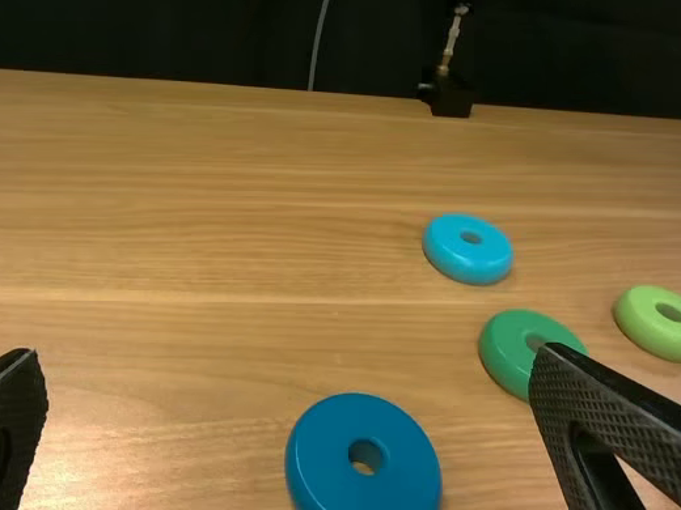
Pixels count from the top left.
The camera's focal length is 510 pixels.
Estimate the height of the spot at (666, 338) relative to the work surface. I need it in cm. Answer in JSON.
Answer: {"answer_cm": 1.6}
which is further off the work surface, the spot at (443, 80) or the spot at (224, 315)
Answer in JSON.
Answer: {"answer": "spot at (443, 80)"}
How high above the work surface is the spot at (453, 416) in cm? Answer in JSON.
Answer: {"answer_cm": 0.0}
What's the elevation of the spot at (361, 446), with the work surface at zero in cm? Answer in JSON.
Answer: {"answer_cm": 1.6}
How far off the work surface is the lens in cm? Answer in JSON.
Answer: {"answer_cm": 22.3}
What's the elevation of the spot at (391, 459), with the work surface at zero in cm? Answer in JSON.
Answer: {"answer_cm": 2.0}
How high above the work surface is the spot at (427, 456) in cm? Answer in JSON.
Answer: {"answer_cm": 2.1}
